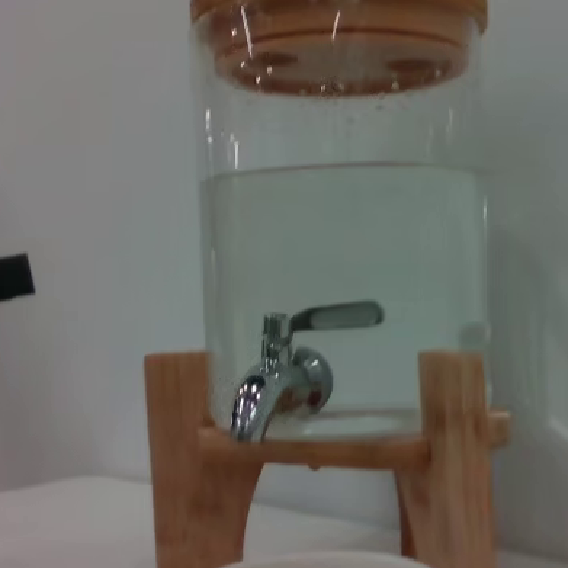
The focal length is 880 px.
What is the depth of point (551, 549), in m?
0.555
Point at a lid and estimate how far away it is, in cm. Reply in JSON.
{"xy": [289, 25], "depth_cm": 40.1}
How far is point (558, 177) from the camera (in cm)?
52.9
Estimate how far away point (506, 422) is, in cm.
46.0
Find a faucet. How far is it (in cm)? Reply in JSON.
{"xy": [292, 379], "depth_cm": 38.7}
